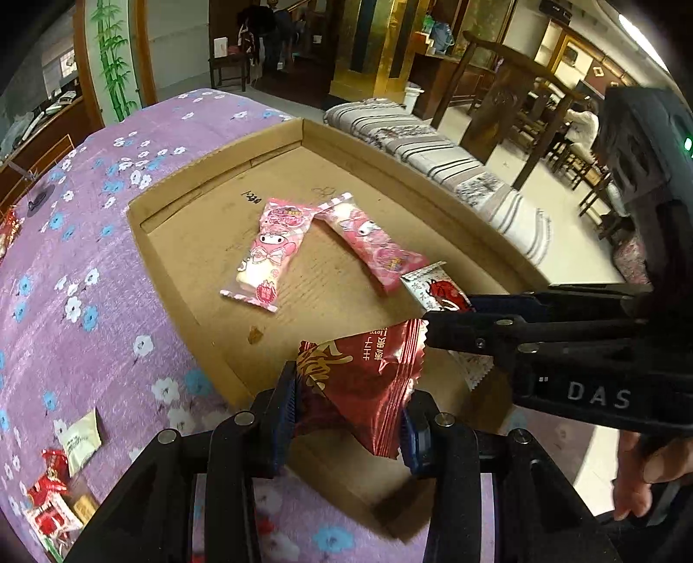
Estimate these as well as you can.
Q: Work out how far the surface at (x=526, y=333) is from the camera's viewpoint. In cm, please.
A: 7.5 centimeters
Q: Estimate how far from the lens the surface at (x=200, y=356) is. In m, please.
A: 0.125 meters
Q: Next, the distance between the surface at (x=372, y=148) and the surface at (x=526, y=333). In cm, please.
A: 21.0 centimeters
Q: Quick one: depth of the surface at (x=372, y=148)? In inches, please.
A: 8.5 inches
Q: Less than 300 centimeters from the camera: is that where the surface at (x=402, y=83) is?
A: Yes
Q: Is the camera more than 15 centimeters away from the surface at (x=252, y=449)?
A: No
